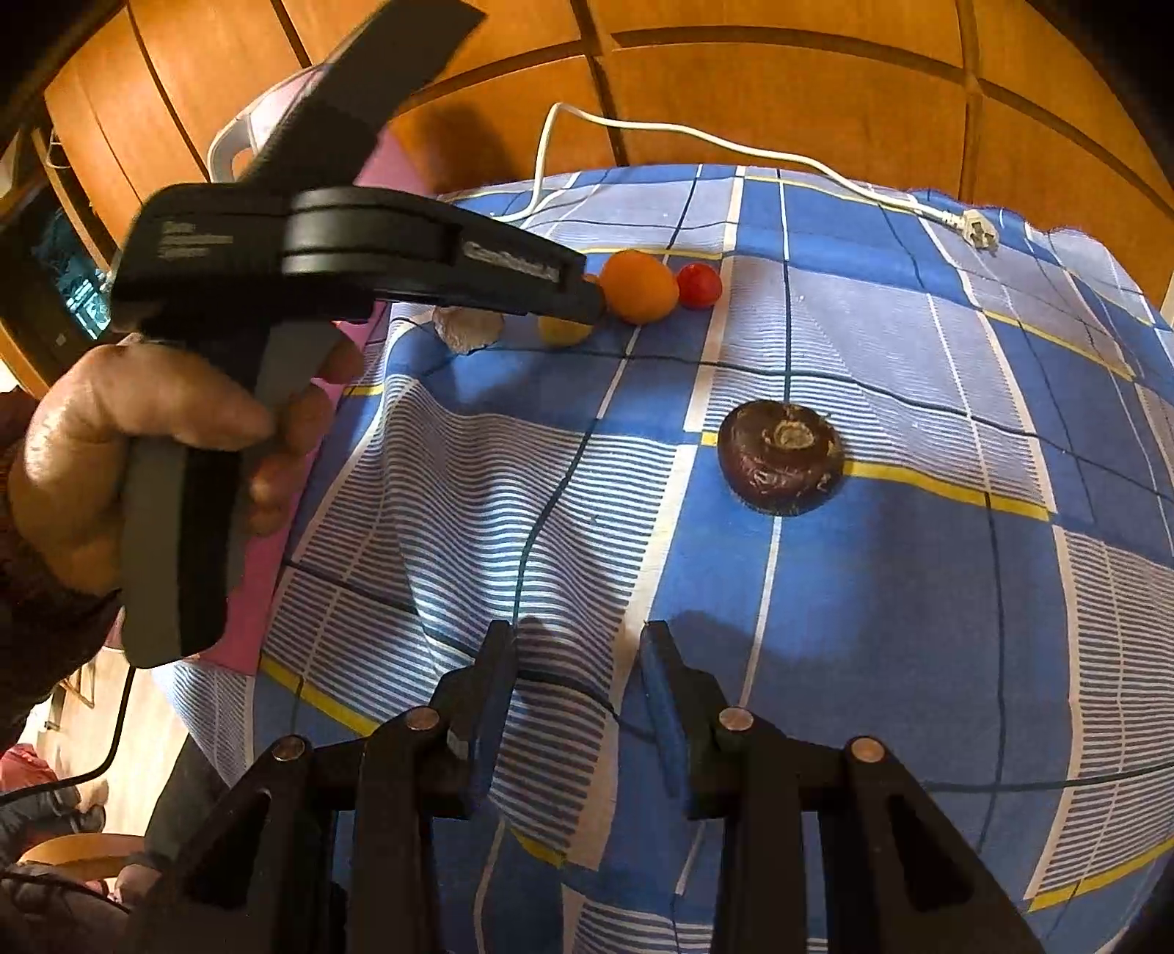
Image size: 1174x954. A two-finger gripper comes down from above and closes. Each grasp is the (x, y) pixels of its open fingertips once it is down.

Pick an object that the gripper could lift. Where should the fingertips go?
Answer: [[688, 440], [866, 492]]

